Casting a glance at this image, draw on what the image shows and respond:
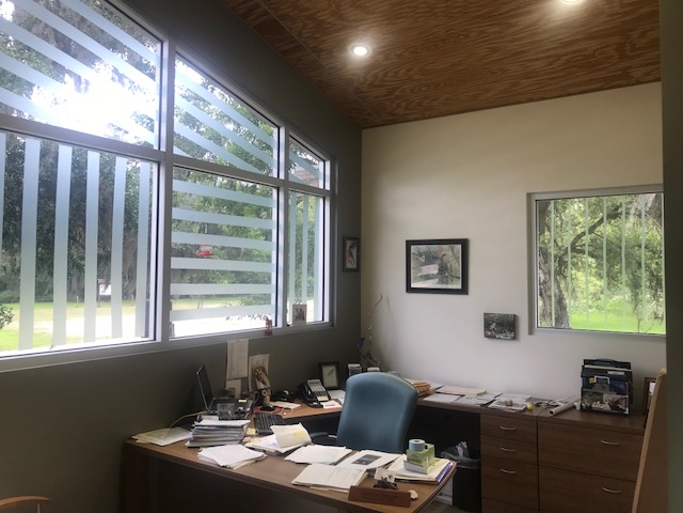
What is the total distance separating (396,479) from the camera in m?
2.17

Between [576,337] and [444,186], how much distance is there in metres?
1.57

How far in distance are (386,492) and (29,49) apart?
8.57ft

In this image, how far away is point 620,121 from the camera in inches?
142

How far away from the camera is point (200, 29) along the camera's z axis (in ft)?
10.6

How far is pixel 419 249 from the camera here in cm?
438

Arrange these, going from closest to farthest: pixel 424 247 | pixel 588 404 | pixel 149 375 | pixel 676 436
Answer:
pixel 676 436 → pixel 149 375 → pixel 588 404 → pixel 424 247

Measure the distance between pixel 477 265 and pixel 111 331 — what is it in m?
2.74

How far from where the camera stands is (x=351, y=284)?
4602mm

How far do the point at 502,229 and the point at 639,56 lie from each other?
57.5 inches

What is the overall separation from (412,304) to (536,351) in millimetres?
1081

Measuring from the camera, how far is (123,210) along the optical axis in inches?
112

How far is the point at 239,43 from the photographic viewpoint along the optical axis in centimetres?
352

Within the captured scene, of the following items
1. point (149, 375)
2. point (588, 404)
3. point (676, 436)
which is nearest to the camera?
point (676, 436)

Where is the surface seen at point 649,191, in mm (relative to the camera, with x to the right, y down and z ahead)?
(2161, -453, 3537)

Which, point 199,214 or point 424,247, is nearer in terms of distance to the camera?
point 199,214

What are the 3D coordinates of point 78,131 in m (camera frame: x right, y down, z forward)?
(-1.35, -0.64, 2.59)

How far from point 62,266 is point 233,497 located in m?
1.79

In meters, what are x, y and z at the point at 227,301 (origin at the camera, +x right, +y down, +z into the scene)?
(-0.79, 0.31, 3.50)

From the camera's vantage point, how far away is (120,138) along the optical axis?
2816 millimetres

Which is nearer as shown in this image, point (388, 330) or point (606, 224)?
point (606, 224)

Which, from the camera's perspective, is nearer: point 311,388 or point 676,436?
point 676,436

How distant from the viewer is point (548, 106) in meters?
3.88
